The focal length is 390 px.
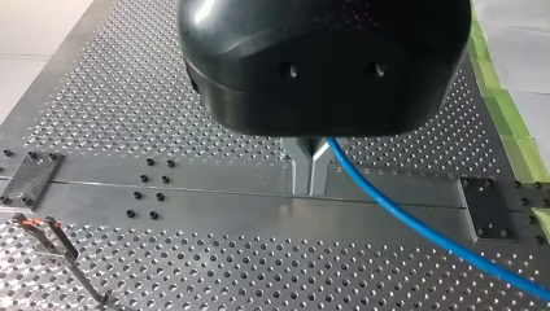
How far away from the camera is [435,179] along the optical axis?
0.567m

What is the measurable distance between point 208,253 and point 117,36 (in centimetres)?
53.2

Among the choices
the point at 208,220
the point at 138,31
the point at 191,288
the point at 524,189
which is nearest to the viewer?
the point at 191,288

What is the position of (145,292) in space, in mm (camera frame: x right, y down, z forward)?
(-153, 143, 454)

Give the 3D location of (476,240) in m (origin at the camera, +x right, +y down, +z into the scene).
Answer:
(0.250, 0.092, 0.503)

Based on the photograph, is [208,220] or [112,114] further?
[112,114]

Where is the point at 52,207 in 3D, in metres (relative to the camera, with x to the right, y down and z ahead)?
(-0.300, 0.053, 0.524)

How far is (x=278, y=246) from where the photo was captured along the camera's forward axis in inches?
19.46

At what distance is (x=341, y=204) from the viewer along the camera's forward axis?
536 mm

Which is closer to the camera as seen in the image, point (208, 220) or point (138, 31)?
point (208, 220)

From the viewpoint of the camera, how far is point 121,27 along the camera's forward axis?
0.811m

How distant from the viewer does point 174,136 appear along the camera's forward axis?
2.014 ft

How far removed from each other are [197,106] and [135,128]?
0.346 ft

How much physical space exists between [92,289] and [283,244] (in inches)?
8.65

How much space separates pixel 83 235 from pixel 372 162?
406 millimetres

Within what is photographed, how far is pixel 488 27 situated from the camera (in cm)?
83.7

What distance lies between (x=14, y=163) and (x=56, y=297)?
0.773ft

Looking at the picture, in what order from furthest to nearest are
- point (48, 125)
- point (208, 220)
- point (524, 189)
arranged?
point (48, 125) > point (524, 189) > point (208, 220)

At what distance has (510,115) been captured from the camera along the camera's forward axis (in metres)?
0.656

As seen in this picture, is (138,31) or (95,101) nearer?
(95,101)

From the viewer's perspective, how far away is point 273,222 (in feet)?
1.692

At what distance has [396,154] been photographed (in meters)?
0.597

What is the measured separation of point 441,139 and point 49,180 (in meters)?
0.581
